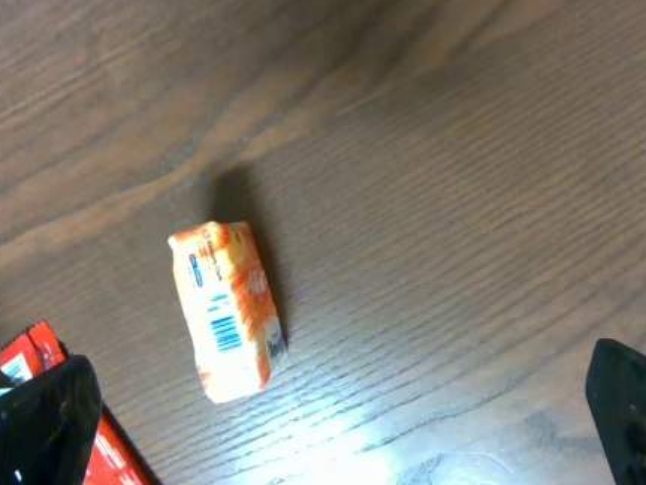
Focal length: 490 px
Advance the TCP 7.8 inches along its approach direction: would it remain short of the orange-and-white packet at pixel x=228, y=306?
no
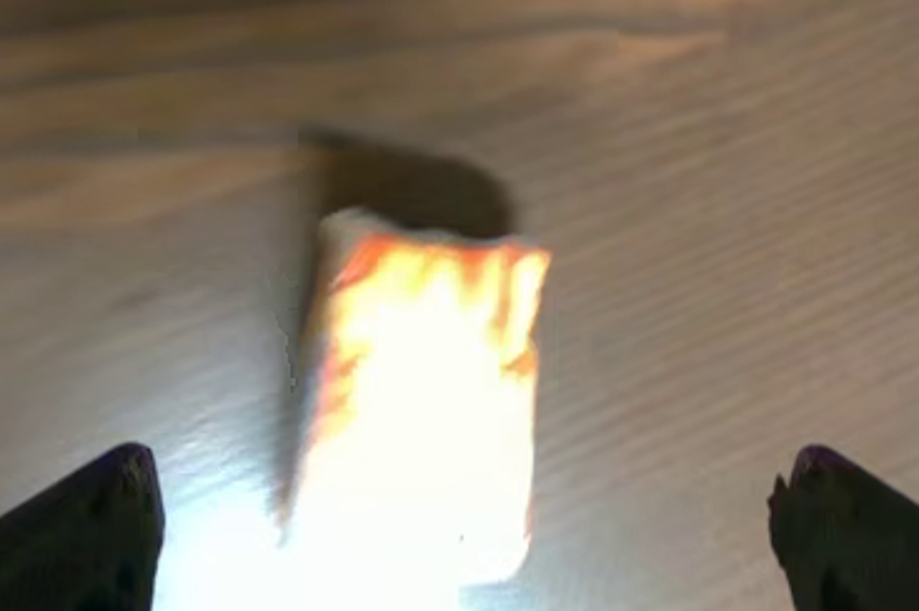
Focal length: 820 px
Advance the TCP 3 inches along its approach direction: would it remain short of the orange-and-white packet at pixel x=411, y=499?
no
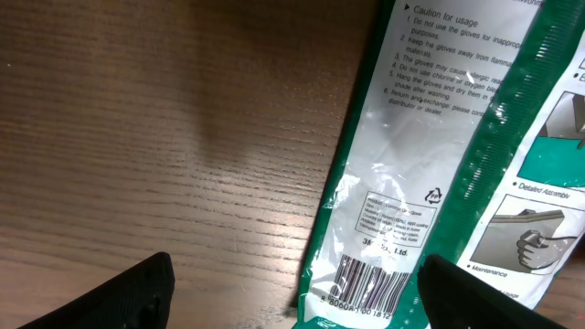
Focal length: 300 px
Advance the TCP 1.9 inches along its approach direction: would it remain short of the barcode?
no
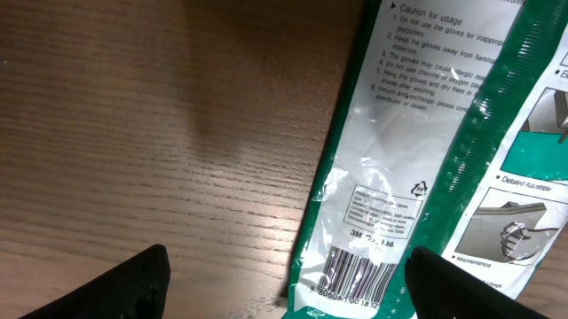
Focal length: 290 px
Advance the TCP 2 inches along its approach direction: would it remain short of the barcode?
no
